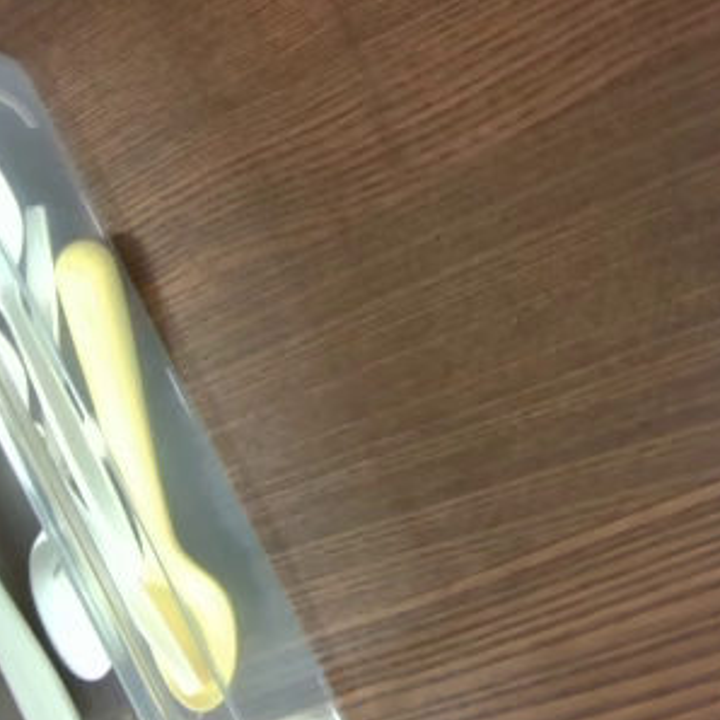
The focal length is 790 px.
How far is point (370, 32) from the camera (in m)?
0.235
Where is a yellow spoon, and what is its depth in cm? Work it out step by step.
Location: (90, 283)
Opposite edges: (88, 241), (213, 706)
Size in pixels = sqrt((213 - 88)^2 + (706 - 241)^2) = 482 px
Real size: about 15.7 cm
Depth = focal length * real size / size in pixels = 790 * 15.7 / 482 = 25.7 cm
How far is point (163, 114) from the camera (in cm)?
25.1
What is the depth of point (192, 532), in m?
0.256
